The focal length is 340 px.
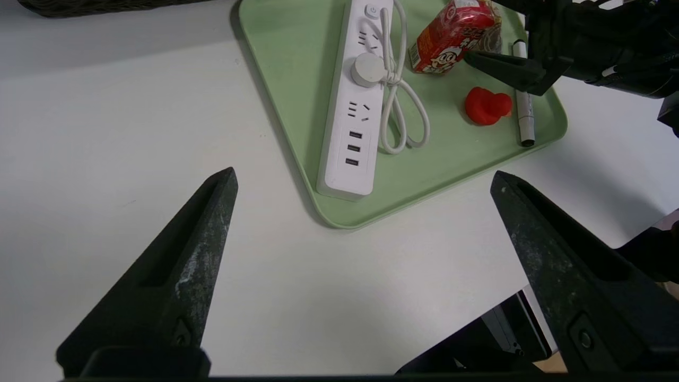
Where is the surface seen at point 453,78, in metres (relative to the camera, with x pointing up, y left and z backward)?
(0.143, -0.143, -0.425)

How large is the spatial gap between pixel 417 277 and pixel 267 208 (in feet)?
0.556

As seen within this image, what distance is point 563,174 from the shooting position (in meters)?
0.451

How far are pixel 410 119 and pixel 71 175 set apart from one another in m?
0.329

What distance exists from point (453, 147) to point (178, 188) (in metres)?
0.298

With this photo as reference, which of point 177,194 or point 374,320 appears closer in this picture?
point 177,194

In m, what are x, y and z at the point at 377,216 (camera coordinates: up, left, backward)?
(-0.023, -0.039, -0.347)

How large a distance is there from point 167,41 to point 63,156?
141 millimetres

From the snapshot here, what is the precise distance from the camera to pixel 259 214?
1.047 feet

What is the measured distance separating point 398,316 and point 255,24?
1.095ft

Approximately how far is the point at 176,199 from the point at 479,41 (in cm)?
34.3

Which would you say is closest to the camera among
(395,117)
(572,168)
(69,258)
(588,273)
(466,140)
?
(588,273)

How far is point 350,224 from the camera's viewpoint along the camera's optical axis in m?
0.342

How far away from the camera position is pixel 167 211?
296 mm

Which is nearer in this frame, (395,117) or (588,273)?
(588,273)

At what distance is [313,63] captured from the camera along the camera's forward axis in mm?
367

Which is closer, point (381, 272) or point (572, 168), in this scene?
point (381, 272)

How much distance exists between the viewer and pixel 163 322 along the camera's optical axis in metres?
0.068

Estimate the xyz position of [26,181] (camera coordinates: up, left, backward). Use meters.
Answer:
(0.010, 0.248, -0.269)

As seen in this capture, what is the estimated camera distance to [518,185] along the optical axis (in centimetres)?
11.1

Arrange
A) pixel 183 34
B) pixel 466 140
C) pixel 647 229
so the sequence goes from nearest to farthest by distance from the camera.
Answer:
pixel 183 34 < pixel 466 140 < pixel 647 229

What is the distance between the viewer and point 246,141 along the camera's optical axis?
33.0 centimetres

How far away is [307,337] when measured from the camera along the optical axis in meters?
0.309
